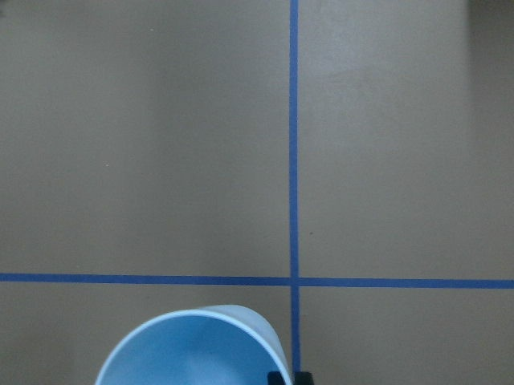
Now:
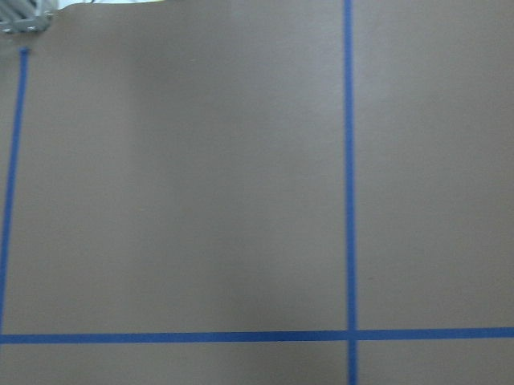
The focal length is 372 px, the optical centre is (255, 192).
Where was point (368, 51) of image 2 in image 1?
[314, 29]
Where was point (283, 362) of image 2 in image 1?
[234, 306]
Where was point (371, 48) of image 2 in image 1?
[317, 26]
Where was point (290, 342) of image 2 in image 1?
[240, 288]
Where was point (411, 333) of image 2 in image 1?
[345, 279]
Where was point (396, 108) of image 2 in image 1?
[338, 82]
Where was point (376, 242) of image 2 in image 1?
[317, 201]
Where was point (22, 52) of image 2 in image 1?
out of view
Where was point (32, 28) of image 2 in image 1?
out of view
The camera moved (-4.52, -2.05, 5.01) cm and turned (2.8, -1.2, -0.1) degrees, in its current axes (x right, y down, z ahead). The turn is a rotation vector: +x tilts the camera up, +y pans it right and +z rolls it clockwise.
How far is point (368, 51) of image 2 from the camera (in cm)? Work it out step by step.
In image 1: (314, 29)
Lens distortion: small
With the camera's turn undone = (314, 29) rotated by (-2.8, 1.2, 0.1) degrees = (321, 50)
Parallax in x = 321 - 368 = -47 px
Pixels from centre = 321 - 255 = 66 px
Depth = (focal length * move right - pixels from centre * move ahead) / parallax = (372 * (-4.52) - 66 * 5.01) / (-47) = (-1681.44 - 330.66) / (-47) = -2012.1 / (-47) = 42.8 cm
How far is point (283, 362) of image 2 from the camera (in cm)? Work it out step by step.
In image 1: (234, 306)
Lens distortion: small
With the camera's turn undone = (234, 306) rotated by (-2.8, 1.2, 0.1) degrees = (241, 326)
Parallax in x = 241 - 283 = -42 px
Pixels from centre = 241 - 255 = -14 px
Depth = (focal length * move right - pixels from centre * move ahead) / parallax = (372 * (-4.52) - (-14) * 5.01) / (-42) = (-1681.44 - (-70.14)) / (-42) = -1611.3 / (-42) = 38.4 cm
